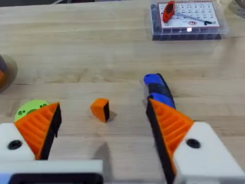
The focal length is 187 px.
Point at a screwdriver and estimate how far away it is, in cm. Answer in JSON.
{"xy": [157, 88], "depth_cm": 41.4}
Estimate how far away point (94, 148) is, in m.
0.397
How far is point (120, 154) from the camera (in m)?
0.388
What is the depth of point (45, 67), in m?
0.510
